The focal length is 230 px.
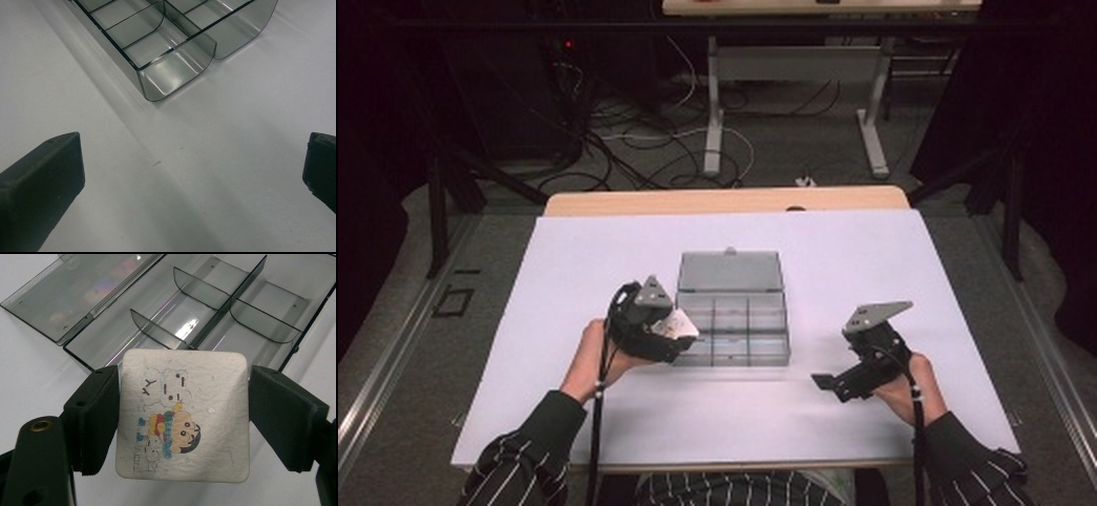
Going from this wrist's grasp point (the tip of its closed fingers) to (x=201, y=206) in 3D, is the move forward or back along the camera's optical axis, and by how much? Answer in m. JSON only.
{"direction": "forward", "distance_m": 0.025}

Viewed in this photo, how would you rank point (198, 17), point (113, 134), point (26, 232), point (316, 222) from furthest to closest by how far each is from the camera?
point (198, 17) > point (113, 134) > point (316, 222) > point (26, 232)

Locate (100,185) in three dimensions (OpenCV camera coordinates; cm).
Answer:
(-4.3, 3.8, 14.7)

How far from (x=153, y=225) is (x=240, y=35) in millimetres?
147

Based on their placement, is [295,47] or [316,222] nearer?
[316,222]

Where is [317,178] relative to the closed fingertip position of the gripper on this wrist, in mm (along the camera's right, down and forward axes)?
(41, 12, -34)

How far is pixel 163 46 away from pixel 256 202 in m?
0.137

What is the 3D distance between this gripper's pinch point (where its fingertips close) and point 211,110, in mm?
57

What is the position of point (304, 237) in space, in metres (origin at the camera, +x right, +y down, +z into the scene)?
(0.077, 0.063, 0.126)

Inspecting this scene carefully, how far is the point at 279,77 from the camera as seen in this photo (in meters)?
0.170

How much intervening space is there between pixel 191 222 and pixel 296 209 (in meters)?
0.062

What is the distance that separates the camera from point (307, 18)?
0.193m

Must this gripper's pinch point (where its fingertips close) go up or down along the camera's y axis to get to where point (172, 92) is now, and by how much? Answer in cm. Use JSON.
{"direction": "up", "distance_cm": 3.2}

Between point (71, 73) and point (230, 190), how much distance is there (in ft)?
0.495

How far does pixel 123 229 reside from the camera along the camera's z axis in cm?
13.5

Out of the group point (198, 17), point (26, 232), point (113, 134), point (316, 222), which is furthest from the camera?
point (198, 17)

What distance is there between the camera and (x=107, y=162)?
0.153 metres

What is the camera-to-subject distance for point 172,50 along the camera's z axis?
13.0 cm

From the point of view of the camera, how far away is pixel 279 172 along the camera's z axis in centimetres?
14.2

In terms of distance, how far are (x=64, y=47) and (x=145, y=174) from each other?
0.135 meters

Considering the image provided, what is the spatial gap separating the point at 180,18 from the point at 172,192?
14.0 centimetres

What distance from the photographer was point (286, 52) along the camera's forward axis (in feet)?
0.589

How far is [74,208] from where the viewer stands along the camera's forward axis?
0.466 ft

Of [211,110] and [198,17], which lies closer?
[211,110]

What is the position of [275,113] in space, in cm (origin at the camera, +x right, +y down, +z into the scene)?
(7.6, -0.9, 15.8)

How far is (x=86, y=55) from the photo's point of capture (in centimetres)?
19.4

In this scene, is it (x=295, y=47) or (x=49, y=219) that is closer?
(x=49, y=219)
